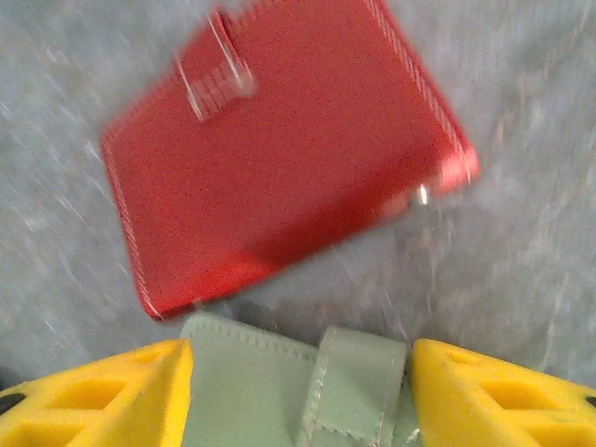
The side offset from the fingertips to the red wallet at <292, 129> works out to 0.3 centimeters left.
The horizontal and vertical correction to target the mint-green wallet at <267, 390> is 1.0 centimeters left and 1.2 centimeters down.
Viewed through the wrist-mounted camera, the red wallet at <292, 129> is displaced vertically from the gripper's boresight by 5.1 centimeters up.
